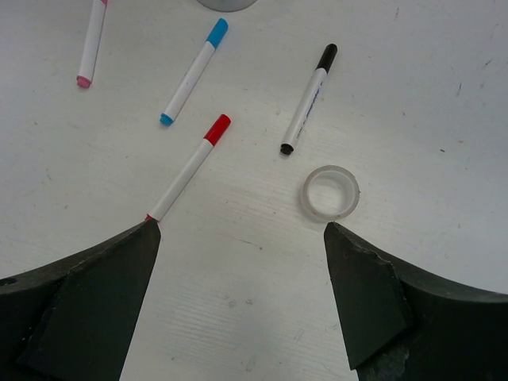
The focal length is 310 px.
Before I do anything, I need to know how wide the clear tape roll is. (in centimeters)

5 centimetres

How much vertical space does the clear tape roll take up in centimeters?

2 centimetres

